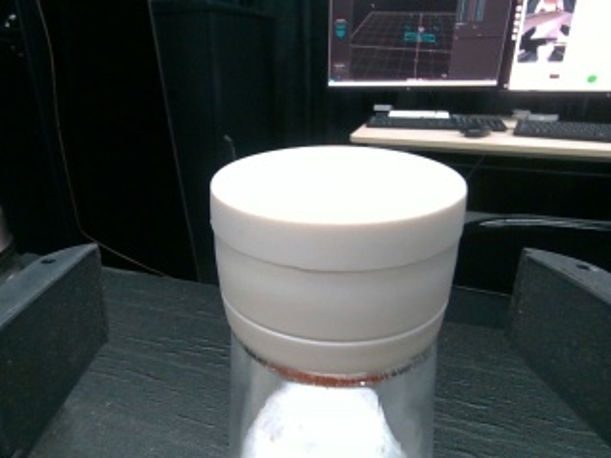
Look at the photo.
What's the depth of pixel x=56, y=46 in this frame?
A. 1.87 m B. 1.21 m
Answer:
B. 1.21 m
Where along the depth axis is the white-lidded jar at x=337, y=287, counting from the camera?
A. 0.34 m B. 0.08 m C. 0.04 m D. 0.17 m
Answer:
B. 0.08 m
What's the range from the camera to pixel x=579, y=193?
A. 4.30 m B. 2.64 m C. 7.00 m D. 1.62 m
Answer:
D. 1.62 m
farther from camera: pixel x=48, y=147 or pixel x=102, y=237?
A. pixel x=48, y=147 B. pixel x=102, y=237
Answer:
B. pixel x=102, y=237
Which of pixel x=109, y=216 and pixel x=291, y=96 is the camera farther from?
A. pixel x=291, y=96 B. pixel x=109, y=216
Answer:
A. pixel x=291, y=96
